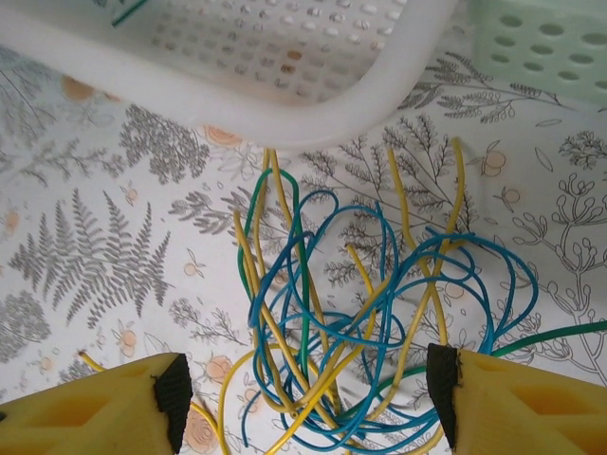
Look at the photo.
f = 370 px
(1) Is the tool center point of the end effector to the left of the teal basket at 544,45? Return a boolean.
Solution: true
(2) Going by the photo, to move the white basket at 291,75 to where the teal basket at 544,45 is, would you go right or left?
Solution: right
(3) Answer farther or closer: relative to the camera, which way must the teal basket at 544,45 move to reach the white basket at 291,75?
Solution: farther
